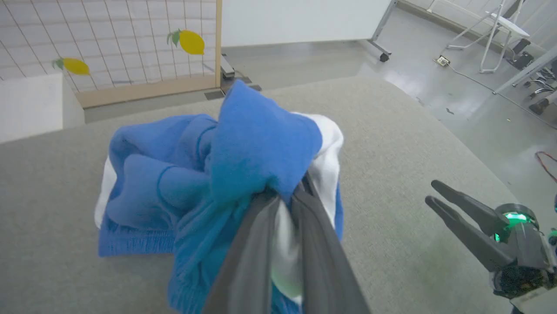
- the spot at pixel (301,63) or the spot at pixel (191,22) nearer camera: The spot at pixel (191,22)
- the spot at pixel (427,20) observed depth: 7.9 feet
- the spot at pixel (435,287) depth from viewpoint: 0.8 feet
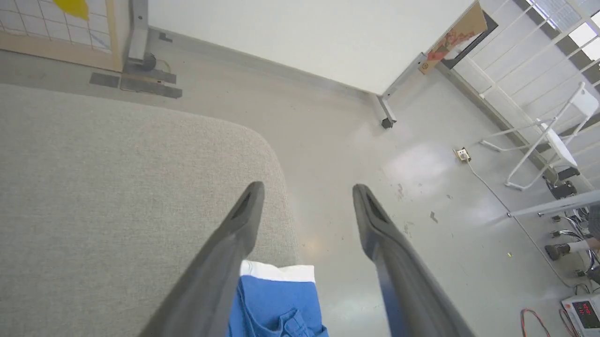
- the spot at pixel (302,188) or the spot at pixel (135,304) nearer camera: The spot at pixel (135,304)
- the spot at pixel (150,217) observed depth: 0.8 feet
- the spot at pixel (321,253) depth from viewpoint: 2.5 feet
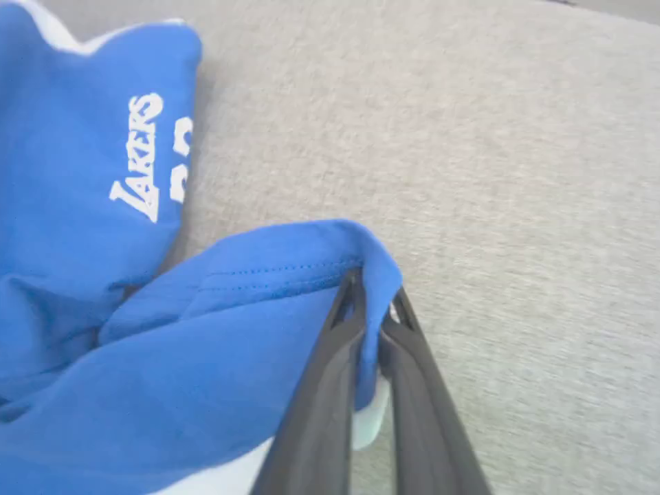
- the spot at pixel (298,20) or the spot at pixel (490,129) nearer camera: The spot at pixel (490,129)
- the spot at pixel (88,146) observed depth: 0.5 feet
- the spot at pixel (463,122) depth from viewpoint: 0.5 feet
